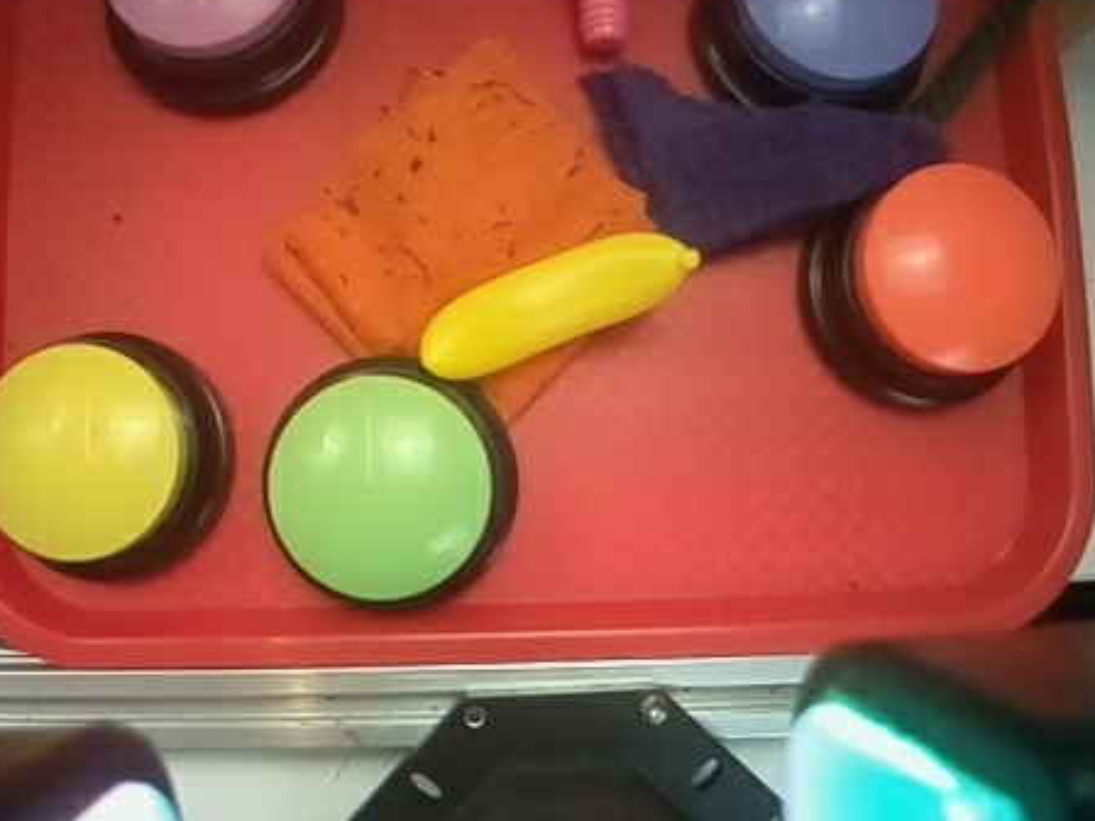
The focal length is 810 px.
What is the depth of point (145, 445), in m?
0.249
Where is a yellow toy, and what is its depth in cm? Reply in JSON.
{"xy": [556, 306], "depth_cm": 24.8}
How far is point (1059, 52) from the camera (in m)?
0.277
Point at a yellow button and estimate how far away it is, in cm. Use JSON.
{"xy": [81, 450], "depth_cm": 24.7}
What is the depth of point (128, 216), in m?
0.283
